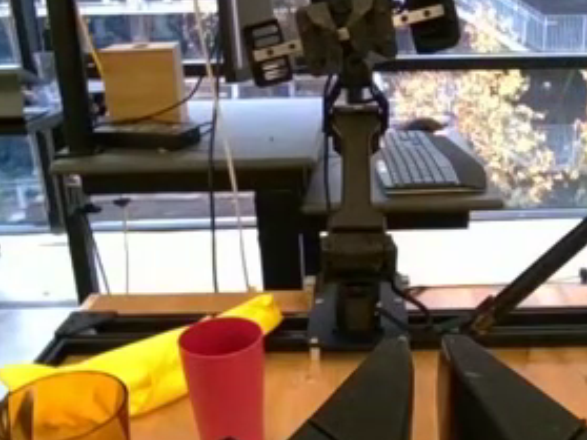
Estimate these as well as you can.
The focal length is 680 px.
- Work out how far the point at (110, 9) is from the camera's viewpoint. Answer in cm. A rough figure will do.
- 323cm
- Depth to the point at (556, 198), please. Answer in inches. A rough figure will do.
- 138in
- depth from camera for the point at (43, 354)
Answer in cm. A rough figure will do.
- 85cm
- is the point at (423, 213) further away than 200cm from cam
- no
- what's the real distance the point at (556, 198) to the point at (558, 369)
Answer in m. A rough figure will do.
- 2.95m
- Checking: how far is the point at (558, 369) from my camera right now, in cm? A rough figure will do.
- 77cm
